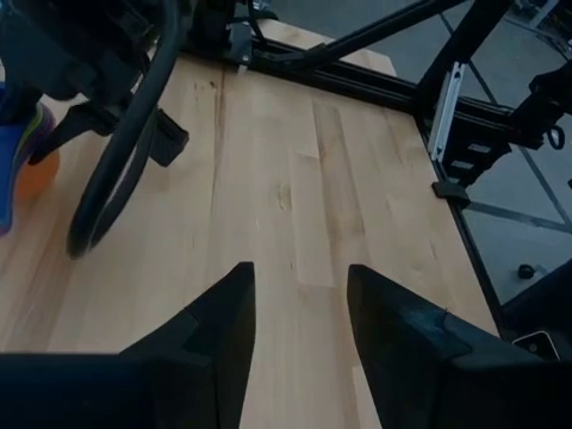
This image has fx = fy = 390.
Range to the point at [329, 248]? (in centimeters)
43.0 centimeters

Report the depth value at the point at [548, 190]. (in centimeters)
251.9 centimeters

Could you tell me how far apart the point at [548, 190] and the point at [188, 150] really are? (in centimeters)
275.2 centimeters

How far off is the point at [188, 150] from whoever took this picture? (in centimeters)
44.5 centimeters

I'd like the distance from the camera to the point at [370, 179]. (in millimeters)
528 millimeters

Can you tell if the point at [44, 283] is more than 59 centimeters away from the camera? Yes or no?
no

